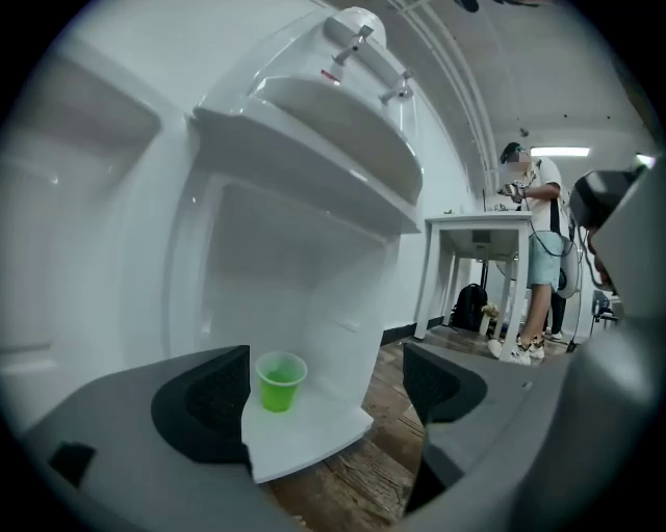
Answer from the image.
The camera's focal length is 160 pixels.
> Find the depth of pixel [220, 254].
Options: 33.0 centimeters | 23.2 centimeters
23.2 centimeters
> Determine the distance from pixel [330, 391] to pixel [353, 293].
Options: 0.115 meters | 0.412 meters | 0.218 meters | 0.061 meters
0.218 meters
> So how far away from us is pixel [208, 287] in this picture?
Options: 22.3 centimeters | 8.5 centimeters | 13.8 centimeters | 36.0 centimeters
22.3 centimeters
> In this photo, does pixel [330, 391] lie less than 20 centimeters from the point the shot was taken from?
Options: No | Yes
No
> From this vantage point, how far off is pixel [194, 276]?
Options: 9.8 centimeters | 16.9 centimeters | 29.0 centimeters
9.8 centimeters
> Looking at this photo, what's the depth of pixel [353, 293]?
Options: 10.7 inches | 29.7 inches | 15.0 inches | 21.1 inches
10.7 inches
